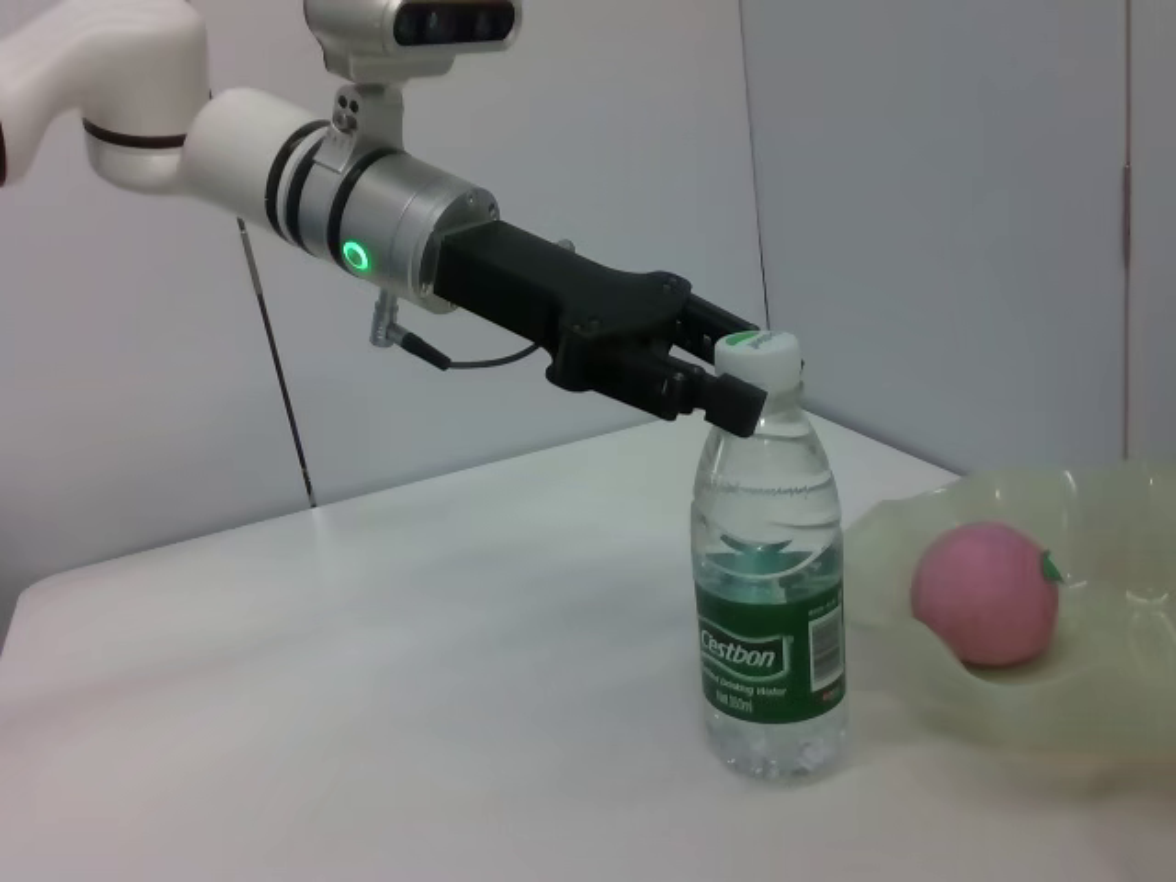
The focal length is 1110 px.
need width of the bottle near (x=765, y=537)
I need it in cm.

5.7 cm

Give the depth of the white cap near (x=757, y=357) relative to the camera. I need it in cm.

40.5 cm

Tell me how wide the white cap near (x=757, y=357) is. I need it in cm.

2.0 cm

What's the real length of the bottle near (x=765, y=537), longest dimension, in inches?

7.2 in

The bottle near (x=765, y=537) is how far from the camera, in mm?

420 mm

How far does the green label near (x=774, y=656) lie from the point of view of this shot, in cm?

43.2 cm

